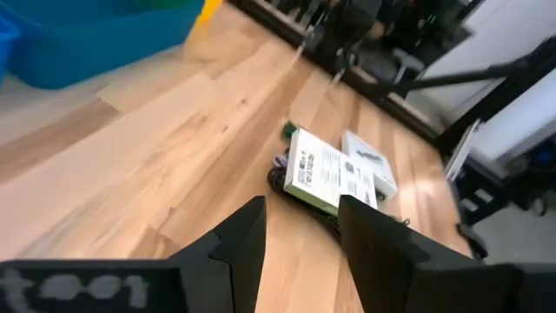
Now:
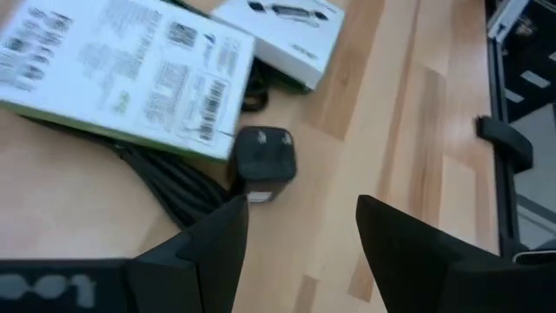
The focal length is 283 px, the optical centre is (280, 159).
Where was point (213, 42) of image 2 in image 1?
[359, 171]
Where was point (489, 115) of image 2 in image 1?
[460, 223]
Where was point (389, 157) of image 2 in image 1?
hidden
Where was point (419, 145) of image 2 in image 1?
[434, 235]
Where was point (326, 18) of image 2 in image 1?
[382, 160]
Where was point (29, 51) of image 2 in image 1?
[306, 169]
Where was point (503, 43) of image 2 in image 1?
[454, 182]
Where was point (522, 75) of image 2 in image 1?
[463, 201]
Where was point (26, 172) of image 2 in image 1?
[284, 225]
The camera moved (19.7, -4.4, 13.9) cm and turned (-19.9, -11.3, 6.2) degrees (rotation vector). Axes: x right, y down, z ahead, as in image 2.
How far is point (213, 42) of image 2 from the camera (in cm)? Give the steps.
Same point in image 1: (359, 171)
Lens distortion: small
Corrected for the turn = (359, 171) rotated by (19.9, 11.3, -6.2) degrees = (426, 53)
Shift in x = 426 − 213 = 213 px
Pixels from centre = 426 − 280 = 146 px
Depth = (focal length × move right − pixels from centre × move ahead) ÷ shift = (283 × 19.7 − 146 × 13.9) ÷ 213 = (5575.1 − 2029.4) ÷ 213 = 3545.7 ÷ 213 = 16.6 cm
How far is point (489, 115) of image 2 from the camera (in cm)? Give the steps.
Same point in image 1: (460, 223)
Lens distortion: small
Corrected for the turn = (460, 223) rotated by (19.9, 11.3, -6.2) degrees = (551, 99)
Shift in x = 551 − 489 = 62 px
Pixels from centre = 551 − 280 = 271 px
Depth = (focal length × move right − pixels from centre × move ahead) ÷ shift = (283 × 19.7 − 271 × 13.9) ÷ 62 = (5575.1 − 3766.9) ÷ 62 = 1808.2 ÷ 62 = 29.2 cm
